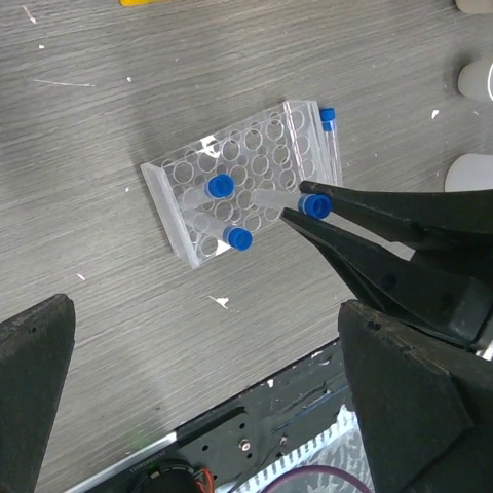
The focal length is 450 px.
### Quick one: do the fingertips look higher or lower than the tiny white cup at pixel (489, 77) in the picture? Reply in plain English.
The fingertips are lower in the picture.

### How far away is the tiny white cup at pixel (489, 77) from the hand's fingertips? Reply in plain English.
Right now, the tiny white cup at pixel (489, 77) is 40 centimetres from the gripper tips.

